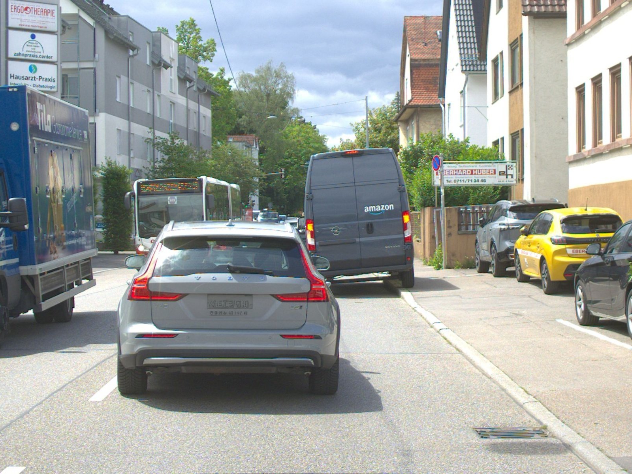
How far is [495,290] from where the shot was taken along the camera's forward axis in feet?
81.4

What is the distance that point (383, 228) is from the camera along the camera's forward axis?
25.6 m

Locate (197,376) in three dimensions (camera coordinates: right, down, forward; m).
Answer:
(-0.94, 1.09, 10.66)

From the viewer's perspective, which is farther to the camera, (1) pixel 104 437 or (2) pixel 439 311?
(2) pixel 439 311

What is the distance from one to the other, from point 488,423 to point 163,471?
9.99 ft

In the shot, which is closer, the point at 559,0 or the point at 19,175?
the point at 19,175

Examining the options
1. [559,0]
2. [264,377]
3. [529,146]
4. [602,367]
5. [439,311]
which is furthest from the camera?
[529,146]

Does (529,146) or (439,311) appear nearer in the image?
(439,311)

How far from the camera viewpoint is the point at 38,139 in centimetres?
1714

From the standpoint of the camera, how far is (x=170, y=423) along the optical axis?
10006 millimetres

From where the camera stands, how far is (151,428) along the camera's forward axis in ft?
32.2

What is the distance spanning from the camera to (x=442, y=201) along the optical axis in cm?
4110

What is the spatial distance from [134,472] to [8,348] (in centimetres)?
800

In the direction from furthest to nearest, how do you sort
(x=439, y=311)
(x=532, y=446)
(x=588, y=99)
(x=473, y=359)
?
1. (x=588, y=99)
2. (x=439, y=311)
3. (x=473, y=359)
4. (x=532, y=446)

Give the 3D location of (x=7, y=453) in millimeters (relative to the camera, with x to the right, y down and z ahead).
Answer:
(-1972, 1374, 8635)

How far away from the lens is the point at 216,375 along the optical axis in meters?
10.7

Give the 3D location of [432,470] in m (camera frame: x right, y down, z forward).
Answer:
(0.71, 1.42, 8.32)

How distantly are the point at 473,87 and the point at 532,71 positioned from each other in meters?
15.7

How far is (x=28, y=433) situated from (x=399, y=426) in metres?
2.69

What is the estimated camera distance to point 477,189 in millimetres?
41003

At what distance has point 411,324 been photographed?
19.4 m

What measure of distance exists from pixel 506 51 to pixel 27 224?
104 feet

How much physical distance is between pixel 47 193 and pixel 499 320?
6.81 meters
